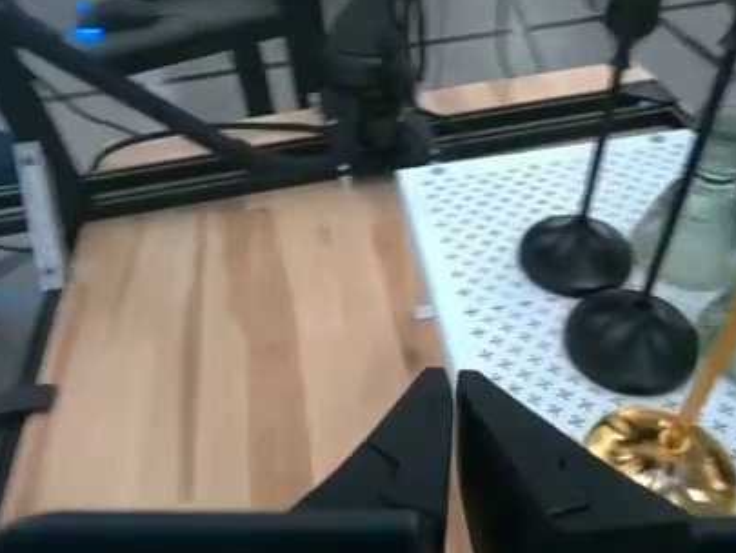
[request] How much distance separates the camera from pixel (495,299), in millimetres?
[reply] It's about 338 mm away.
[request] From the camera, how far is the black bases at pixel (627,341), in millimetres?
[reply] Looks like 284 mm.
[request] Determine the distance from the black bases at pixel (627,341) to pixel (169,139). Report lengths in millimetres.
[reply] approx 692 mm
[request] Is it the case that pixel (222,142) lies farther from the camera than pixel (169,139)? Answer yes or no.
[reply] No
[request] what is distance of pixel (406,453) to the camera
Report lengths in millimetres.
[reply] It's about 70 mm away.
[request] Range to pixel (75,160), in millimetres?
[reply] 678 mm or so.
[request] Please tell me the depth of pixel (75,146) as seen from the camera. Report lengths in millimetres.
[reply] 678 mm or so.
